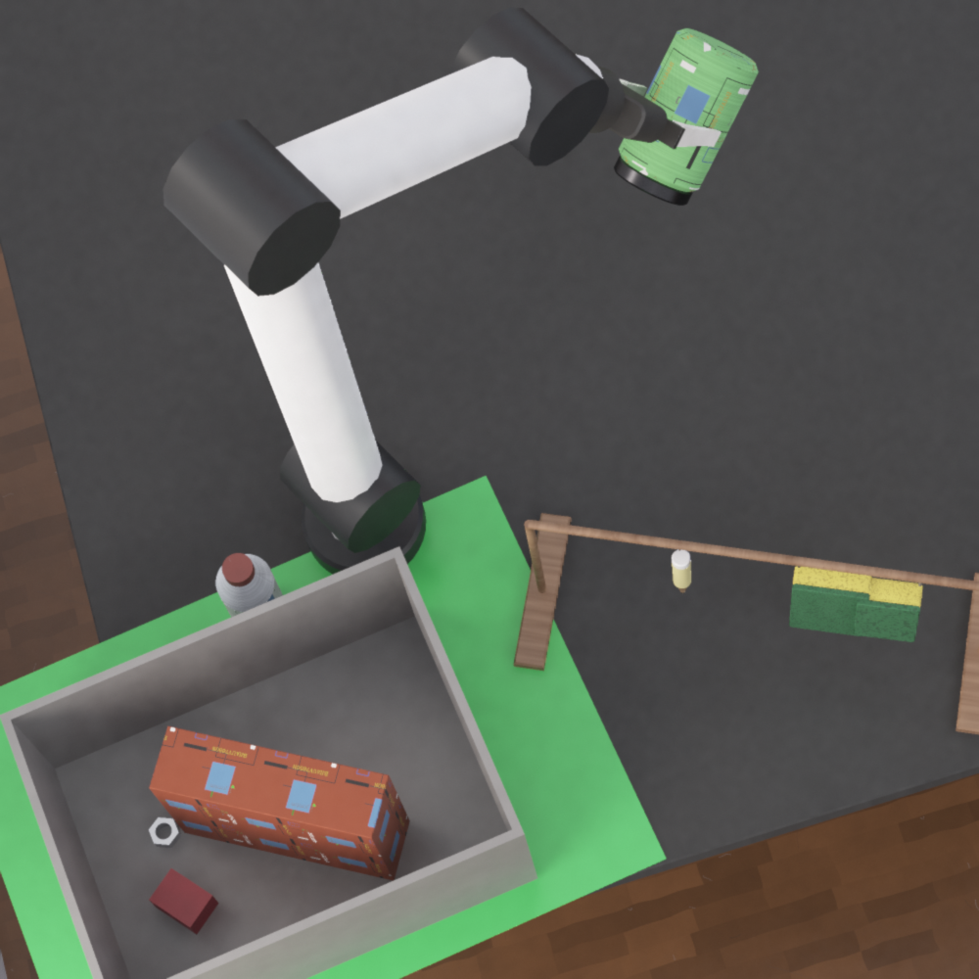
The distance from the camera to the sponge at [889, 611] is 235 centimeters.
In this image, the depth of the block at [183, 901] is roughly 244 centimeters.
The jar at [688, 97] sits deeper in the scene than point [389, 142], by 36 centimeters.
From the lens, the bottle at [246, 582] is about 248 centimeters away.
